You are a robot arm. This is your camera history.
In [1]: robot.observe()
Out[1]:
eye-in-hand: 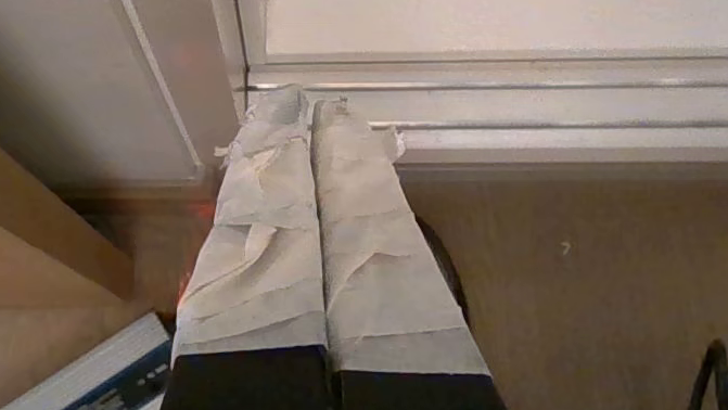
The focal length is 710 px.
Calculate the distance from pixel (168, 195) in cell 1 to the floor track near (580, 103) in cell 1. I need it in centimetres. 41.7 centimetres
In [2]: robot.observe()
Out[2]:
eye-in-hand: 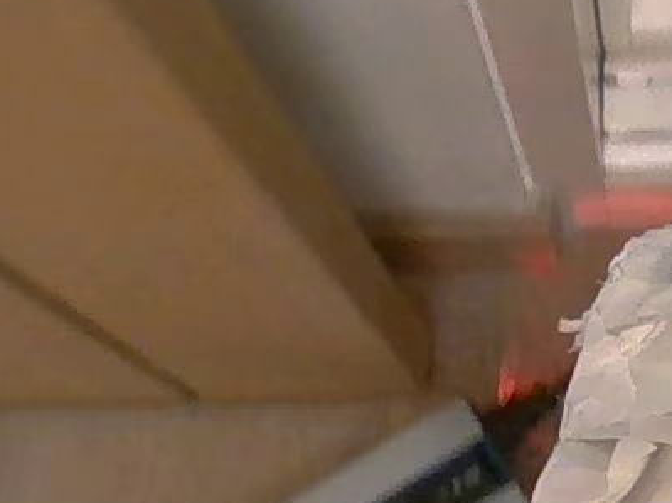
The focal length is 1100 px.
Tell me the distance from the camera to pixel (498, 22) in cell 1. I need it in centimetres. 74.0 centimetres
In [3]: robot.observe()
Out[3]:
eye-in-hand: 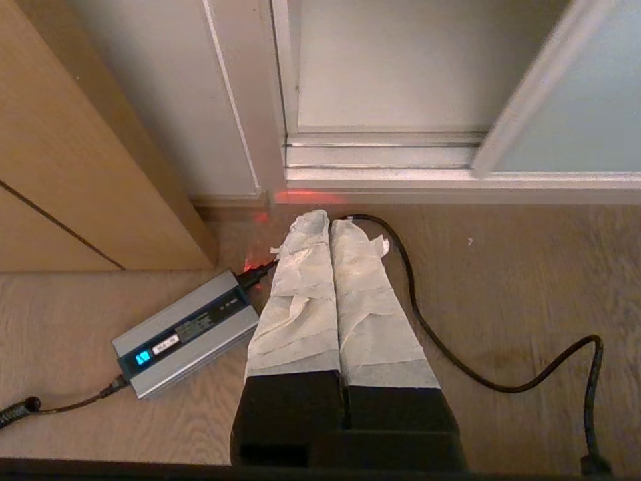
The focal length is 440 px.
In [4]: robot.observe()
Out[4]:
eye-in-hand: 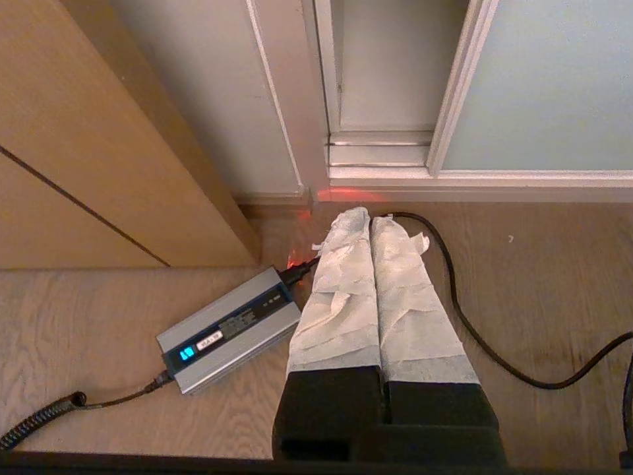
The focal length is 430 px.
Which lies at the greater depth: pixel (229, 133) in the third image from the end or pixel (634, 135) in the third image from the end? Pixel (634, 135) in the third image from the end
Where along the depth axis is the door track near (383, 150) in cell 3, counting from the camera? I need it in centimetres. 75.6 centimetres
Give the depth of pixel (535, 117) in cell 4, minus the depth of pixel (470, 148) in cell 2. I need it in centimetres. -9.8 centimetres
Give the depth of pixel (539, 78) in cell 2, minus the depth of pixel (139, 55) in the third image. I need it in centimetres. 17.5 centimetres
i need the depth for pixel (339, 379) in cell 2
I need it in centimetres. 72.4 centimetres
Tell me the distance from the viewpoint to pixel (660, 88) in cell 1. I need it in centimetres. 74.4 centimetres
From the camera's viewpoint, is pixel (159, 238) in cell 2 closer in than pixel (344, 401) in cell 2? Yes
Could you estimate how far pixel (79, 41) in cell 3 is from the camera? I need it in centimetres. 30.9 centimetres
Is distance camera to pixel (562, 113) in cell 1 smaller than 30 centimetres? No
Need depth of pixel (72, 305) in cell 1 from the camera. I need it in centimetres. 67.7 centimetres
